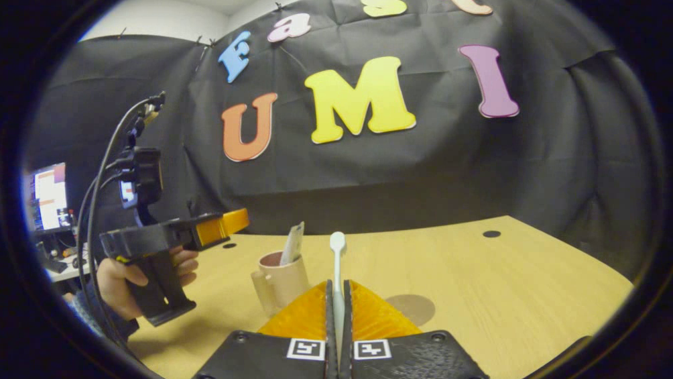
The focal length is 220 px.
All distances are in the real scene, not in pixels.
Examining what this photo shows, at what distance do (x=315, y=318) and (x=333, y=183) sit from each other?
0.638 meters

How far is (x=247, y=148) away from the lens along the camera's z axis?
2.774 feet

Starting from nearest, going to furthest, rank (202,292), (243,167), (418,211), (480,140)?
(202,292) < (480,140) < (418,211) < (243,167)

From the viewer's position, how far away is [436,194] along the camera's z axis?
24.30 inches

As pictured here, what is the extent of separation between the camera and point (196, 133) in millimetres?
993

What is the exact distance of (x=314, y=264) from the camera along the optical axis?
49.5cm

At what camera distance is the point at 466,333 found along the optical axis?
0.174 metres

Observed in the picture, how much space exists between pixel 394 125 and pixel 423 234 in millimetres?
392

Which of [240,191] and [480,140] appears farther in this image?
[240,191]

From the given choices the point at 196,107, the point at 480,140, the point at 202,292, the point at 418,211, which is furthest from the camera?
the point at 196,107

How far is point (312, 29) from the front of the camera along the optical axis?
72.8 cm

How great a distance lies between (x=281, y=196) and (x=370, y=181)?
0.337 meters

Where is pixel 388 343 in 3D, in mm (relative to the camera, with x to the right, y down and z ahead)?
(20, 70, 63)

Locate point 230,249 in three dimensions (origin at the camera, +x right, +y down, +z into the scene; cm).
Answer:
(-37.0, 23.6, 65.9)

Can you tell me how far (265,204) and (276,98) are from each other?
0.498 meters

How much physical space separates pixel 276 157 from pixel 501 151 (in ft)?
2.586

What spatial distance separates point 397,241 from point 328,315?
523 millimetres

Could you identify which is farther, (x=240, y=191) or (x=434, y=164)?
(x=240, y=191)

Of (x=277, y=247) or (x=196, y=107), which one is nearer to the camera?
(x=277, y=247)

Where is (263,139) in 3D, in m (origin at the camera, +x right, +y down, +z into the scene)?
(-0.300, -0.228, 0.819)

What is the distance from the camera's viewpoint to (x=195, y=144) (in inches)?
38.27

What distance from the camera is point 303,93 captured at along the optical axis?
0.760m

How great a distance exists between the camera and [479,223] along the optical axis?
56.0cm
